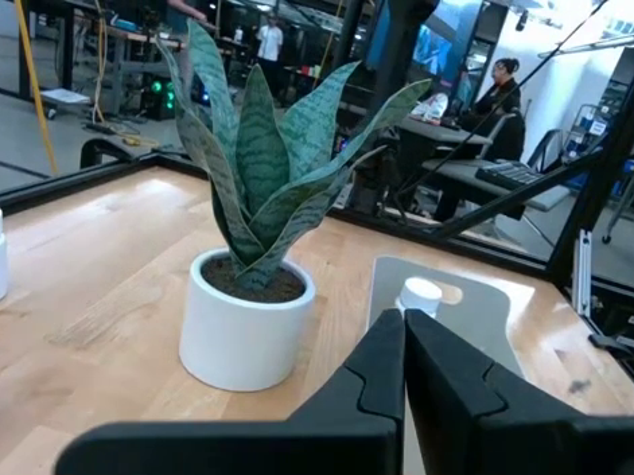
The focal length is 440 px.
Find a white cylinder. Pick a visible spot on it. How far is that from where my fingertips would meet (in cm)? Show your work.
Where the fingertips would meet: at (399, 323), depth ≈ 11.0 cm
White cylinder: at (240, 342), depth ≈ 30.4 cm
Ahead = object depth - fingertip depth = 30.4 - 11.0 = 19.4 cm
Right of the fingertips ≈ -9.3 cm
Down from the fingertips ≈ 4.8 cm
Distance = √(ahead² + right² + down²) = √(19.4² + (-9.3)² + 4.8²) = 22.0 cm
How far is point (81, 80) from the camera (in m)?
3.63
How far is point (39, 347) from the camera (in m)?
0.30
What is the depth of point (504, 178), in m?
1.15
